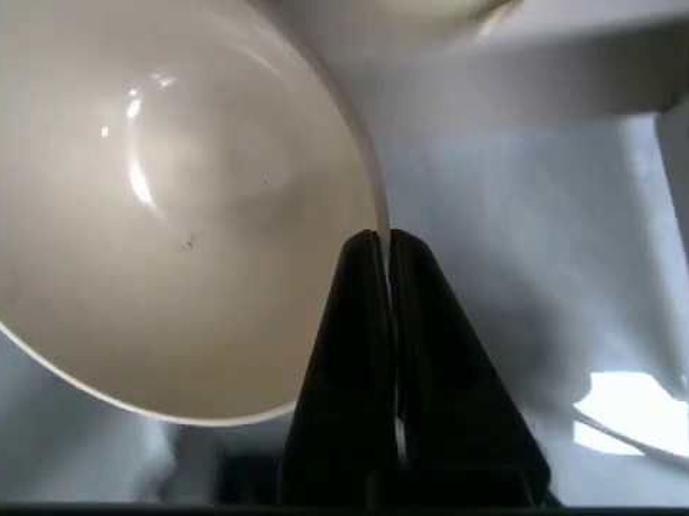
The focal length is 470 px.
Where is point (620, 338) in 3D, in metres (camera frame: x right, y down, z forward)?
(0.382, 0.112, 0.646)

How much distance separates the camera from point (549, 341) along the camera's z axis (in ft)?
2.214

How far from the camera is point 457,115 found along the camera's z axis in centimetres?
58.0

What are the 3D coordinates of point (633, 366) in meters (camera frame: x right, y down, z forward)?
(0.398, 0.149, 0.643)

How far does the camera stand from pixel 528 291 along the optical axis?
67.9cm

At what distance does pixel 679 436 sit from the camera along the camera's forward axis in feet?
2.075

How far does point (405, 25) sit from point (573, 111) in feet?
1.092

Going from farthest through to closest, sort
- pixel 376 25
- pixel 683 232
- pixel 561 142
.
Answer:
pixel 561 142
pixel 683 232
pixel 376 25

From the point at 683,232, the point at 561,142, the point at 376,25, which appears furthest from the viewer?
the point at 561,142

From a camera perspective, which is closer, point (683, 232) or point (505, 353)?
point (683, 232)

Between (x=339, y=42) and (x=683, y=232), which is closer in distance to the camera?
(x=339, y=42)

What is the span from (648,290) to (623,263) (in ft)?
0.157

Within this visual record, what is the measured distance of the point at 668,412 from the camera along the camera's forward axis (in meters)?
0.634

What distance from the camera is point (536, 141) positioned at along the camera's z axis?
0.660 meters

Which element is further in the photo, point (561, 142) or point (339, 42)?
point (561, 142)

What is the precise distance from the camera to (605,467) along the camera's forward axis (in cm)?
66.5

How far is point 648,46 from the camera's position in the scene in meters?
0.503

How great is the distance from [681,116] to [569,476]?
0.507m

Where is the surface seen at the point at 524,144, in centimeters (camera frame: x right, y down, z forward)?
(25.5, -16.2, 66.5)

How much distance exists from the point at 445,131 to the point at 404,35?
0.305 m

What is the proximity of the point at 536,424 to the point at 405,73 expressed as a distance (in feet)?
1.729

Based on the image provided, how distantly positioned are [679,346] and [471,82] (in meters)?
0.448

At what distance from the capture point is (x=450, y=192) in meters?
0.702
